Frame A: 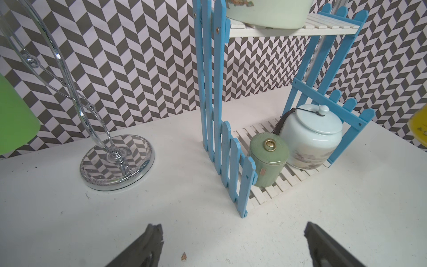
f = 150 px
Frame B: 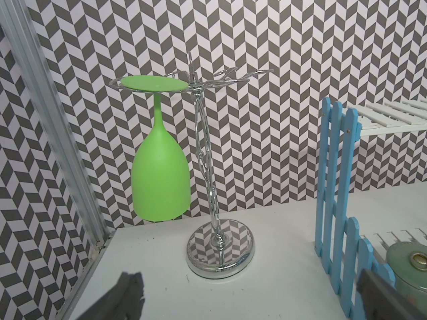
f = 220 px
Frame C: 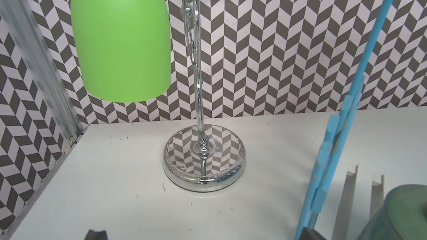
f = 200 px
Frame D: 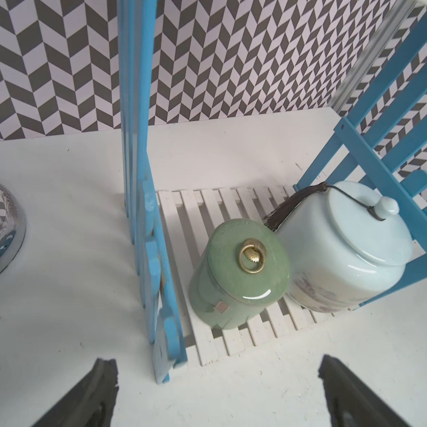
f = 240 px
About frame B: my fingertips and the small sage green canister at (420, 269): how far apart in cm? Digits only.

33.1

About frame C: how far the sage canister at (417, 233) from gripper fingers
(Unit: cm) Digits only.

18.0

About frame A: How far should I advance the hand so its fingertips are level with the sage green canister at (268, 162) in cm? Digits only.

18.1

